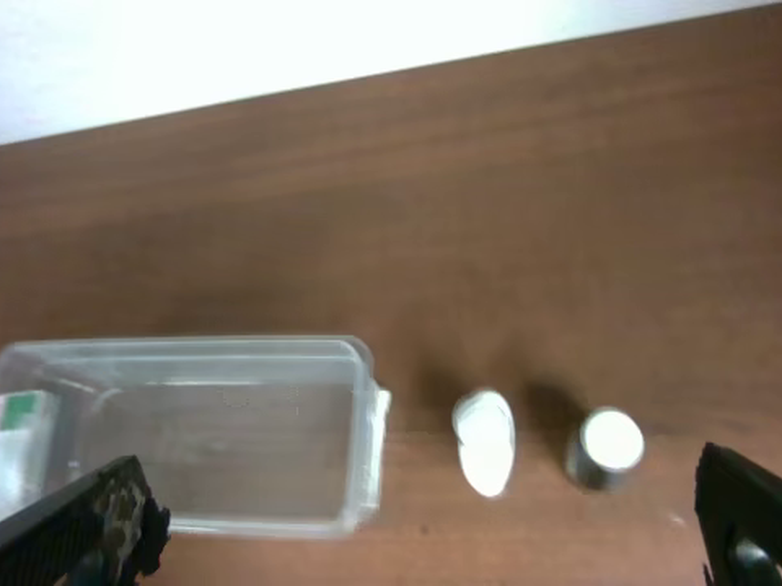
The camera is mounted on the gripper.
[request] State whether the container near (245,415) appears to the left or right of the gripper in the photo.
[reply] left
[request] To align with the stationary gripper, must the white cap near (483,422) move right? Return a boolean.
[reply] False
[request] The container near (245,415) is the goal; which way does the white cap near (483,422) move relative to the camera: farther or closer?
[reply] farther
